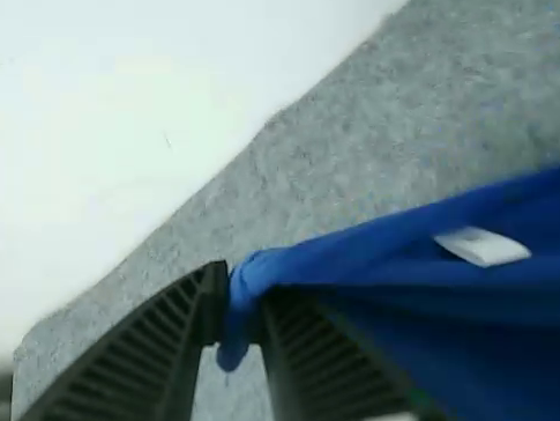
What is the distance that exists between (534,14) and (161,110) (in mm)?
244

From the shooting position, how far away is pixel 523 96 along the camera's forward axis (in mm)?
277

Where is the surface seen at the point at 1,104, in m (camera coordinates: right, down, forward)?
(-0.186, -0.071, 0.341)

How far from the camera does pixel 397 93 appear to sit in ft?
1.095

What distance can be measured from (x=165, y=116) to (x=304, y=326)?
0.299 m

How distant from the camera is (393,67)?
1.127 ft

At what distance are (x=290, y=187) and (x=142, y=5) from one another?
0.502 ft

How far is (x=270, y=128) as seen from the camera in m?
0.403

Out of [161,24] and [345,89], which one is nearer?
[161,24]

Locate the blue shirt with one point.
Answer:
(470, 300)

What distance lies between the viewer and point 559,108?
262mm

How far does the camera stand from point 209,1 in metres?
0.320

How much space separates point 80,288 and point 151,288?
0.361 feet

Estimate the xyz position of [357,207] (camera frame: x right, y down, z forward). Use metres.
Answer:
(0.047, -0.002, 0.322)

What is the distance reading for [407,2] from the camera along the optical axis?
14.03 inches

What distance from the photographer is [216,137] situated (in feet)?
1.320

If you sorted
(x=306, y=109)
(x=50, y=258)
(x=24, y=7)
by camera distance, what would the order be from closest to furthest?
(x=24, y=7)
(x=306, y=109)
(x=50, y=258)

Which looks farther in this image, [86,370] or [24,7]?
[24,7]
